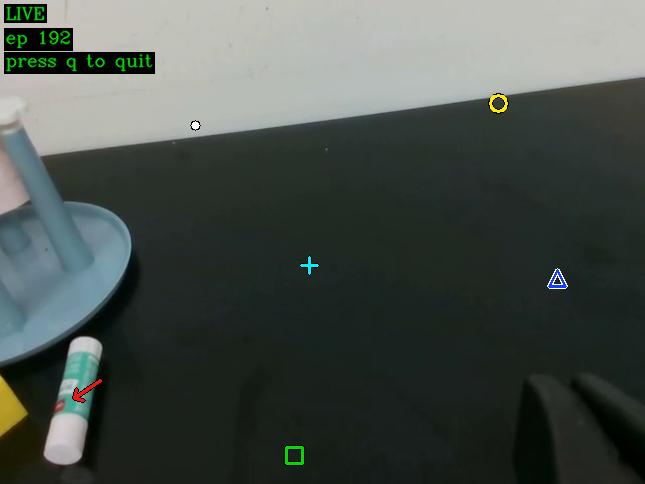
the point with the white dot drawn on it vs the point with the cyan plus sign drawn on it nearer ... the point with the cyan plus sign drawn on it
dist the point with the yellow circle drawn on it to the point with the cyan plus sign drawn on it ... 27.1 centimetres
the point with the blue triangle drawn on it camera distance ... 39.6 centimetres
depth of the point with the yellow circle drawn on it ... 57.0 centimetres
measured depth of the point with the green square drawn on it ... 31.7 centimetres
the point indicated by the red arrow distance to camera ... 33.8 centimetres
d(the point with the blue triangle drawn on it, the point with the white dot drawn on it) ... 35.3 centimetres
